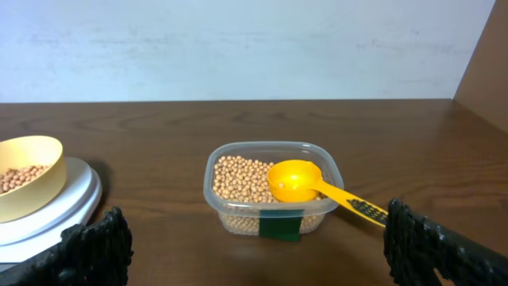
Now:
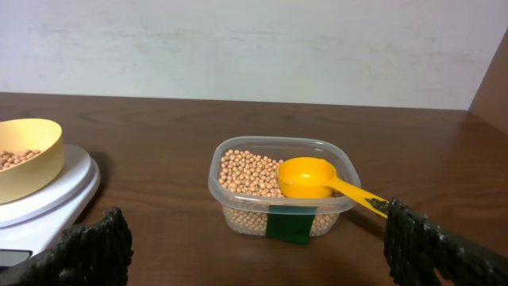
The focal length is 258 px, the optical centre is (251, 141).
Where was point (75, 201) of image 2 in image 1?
[80, 212]
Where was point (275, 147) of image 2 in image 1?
[265, 151]
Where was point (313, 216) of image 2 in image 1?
[300, 217]
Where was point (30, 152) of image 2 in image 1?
[33, 167]
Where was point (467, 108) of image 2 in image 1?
[452, 96]
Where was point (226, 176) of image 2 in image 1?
[220, 183]
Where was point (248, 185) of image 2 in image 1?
[240, 190]
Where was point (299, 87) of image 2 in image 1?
[289, 84]
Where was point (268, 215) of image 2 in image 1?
[260, 219]
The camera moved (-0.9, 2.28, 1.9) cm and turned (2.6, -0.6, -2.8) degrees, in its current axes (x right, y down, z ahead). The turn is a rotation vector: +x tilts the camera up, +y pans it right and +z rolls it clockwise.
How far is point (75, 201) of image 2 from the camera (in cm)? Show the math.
Match in image 1: (80, 212)
Lens distortion: small
Corrected for the turn = (80, 212) rotated by (-2.6, 0.6, 2.8) degrees = (78, 216)
Parallax in y = 216 - 201 = 15 px
Pixels from centre = 216 - 141 = 75 px
Depth = (focal length * move down - pixels from centre * move ahead) / parallax = (258 * 2.28 - 75 * 1.9) / 15 = (588.24 - 142.5) / 15 = 445.74 / 15 = 29.7 cm
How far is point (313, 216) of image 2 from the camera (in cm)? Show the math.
Match in image 1: (300, 217)
Lens distortion: small
Corrected for the turn = (300, 217) rotated by (-2.6, 0.6, 2.8) degrees = (299, 232)
Parallax in y = 232 - 216 = 16 px
Pixels from centre = 232 - 141 = 91 px
Depth = (focal length * move down - pixels from centre * move ahead) / parallax = (258 * 2.28 - 91 * 1.9) / 16 = (588.24 - 172.9) / 16 = 415.34 / 16 = 26.0 cm
